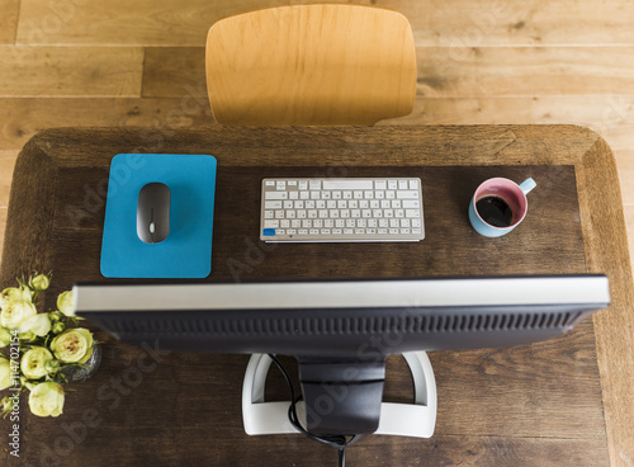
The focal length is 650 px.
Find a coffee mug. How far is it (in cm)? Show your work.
Location: (498, 206)
Edge pixels: (473, 227), (531, 179)
Size in the image = √((531 − 473)² + (227 − 179)²) = 75 px
Real size ≈ 12.6 cm
Distance from the camera = focal length × real size / size in the image = 650 × 12.6 / 75 = 109.2 cm
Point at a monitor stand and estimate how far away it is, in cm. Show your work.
Location: (389, 410)
Edge pixels: (242, 402), (435, 402)
Size in the image = 435 − 242 = 193 px
Real size ≈ 29.9 cm
Distance from the camera = focal length × real size / size in the image = 650 × 29.9 / 193 = 100.7 cm
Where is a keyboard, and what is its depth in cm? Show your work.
Location: (341, 210)
Edge pixels: (261, 211), (421, 208)
Size in the image = √((421 − 261)² + (211 − 208)²) = 160 px
Real size ≈ 26.7 cm
Distance from the camera = focal length × real size / size in the image = 650 × 26.7 / 160 = 108.5 cm
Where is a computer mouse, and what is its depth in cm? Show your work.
Location: (154, 212)
Edge pixels: (151, 243), (155, 182)
Size in the image = √((155 − 151)² + (243 − 182)²) = 61 px
Real size ≈ 10.0 cm
Distance from the camera = focal length × real size / size in the image = 650 × 10.0 / 61 = 106.6 cm
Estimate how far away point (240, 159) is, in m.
1.118
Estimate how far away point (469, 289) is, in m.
0.701
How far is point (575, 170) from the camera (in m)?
1.109
